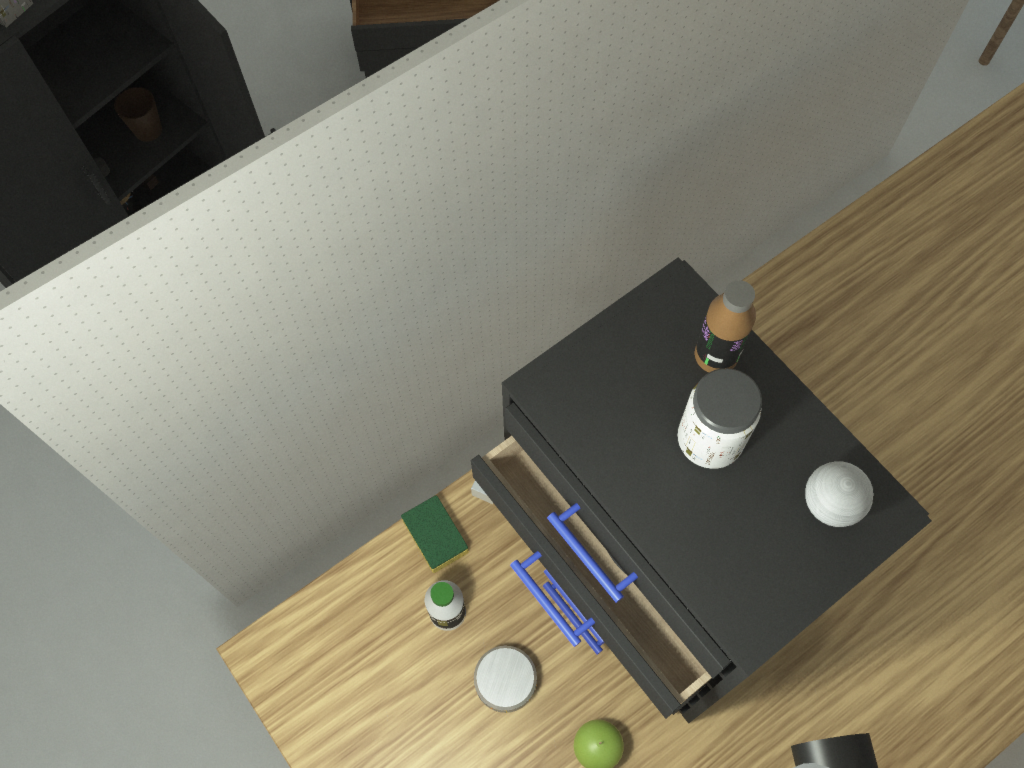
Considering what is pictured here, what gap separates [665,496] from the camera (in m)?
1.144

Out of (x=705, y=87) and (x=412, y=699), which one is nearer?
(x=412, y=699)

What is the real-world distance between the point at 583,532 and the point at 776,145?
3.818 ft

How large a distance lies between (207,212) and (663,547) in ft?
2.029

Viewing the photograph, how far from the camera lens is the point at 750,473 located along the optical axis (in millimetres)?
1153

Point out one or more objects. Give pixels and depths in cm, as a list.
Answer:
- bottle [726,327]: 110.3 cm
- jar [719,418]: 105.6 cm

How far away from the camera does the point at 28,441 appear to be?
7.912 feet

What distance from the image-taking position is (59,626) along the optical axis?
2.247 m

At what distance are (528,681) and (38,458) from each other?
56.92 inches

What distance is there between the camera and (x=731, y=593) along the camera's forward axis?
1.102m

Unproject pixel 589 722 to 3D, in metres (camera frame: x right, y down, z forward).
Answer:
(0.102, 0.444, 1.421)

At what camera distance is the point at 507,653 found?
1.465m

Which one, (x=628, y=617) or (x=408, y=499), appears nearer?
(x=628, y=617)

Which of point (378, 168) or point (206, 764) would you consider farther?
point (206, 764)

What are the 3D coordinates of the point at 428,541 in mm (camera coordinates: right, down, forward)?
(-118, 223, 1533)

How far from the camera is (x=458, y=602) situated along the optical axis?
1.435m

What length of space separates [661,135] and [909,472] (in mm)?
665

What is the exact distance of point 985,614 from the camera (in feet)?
4.967
